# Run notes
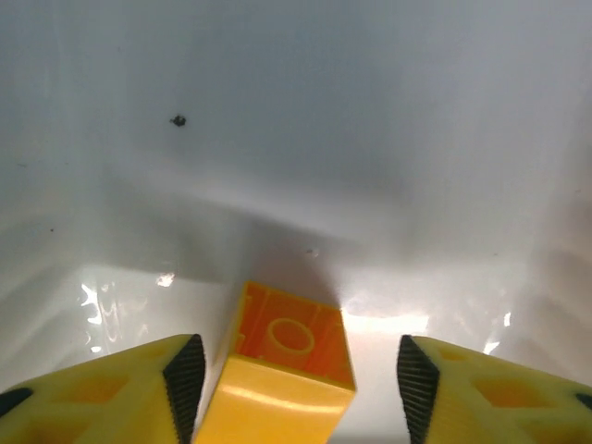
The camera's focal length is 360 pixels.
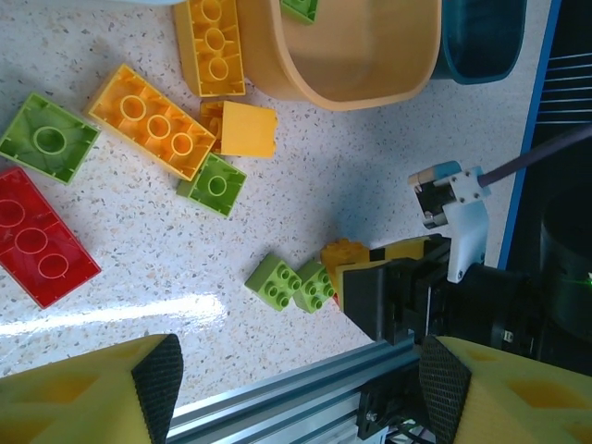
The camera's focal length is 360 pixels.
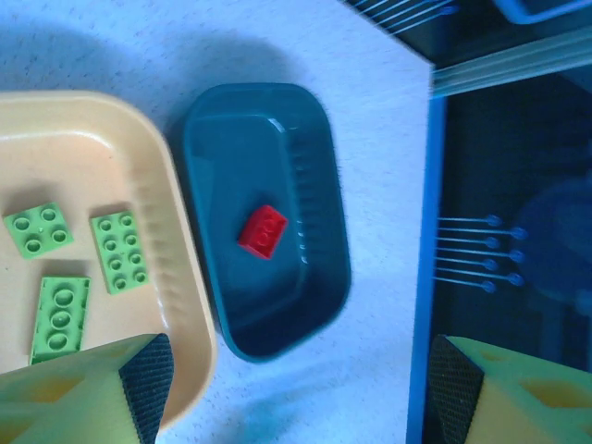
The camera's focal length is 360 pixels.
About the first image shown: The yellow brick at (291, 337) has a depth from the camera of 0.094 m.
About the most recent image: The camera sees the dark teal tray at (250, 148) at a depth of 0.379 m.
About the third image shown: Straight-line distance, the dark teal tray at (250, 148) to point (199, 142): 0.058 m.
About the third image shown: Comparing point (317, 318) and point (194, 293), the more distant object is point (317, 318).
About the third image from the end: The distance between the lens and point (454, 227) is 0.106 m.
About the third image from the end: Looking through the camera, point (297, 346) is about 0.093 m away.
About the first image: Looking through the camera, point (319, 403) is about 0.087 m away.
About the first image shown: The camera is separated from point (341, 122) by 0.092 m.
